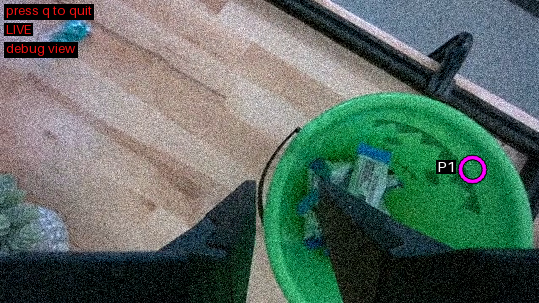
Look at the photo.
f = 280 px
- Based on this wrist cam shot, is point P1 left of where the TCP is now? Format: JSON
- {"answer": false}
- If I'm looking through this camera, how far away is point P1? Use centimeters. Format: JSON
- {"answer_cm": 19.5}
